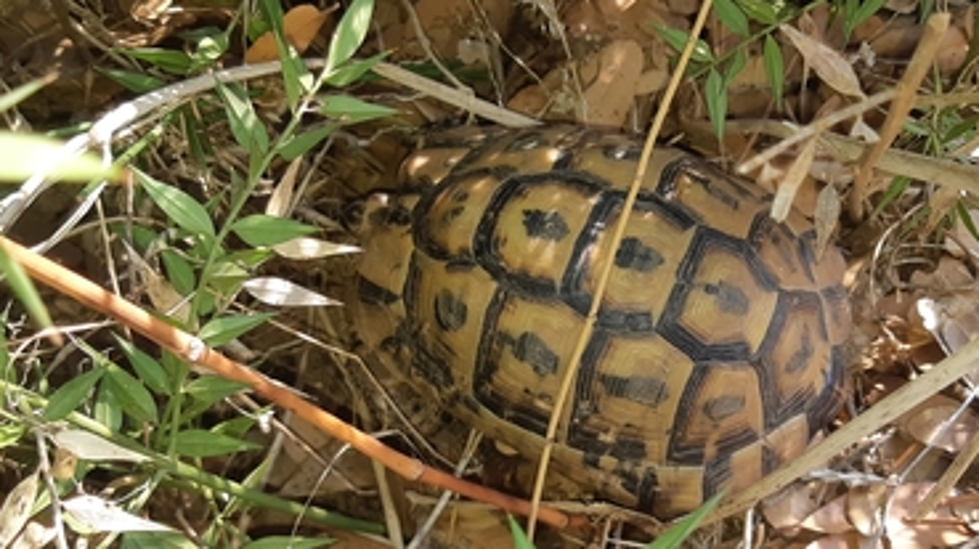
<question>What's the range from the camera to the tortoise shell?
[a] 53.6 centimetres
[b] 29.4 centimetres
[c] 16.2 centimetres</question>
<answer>a</answer>
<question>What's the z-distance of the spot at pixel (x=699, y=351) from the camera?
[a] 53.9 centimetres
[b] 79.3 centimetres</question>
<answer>a</answer>
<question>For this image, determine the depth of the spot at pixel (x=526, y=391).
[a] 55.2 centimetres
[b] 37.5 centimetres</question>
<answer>a</answer>
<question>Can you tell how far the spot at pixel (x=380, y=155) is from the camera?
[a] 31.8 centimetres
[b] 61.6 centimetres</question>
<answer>b</answer>
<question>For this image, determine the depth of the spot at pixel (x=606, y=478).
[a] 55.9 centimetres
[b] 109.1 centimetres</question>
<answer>a</answer>
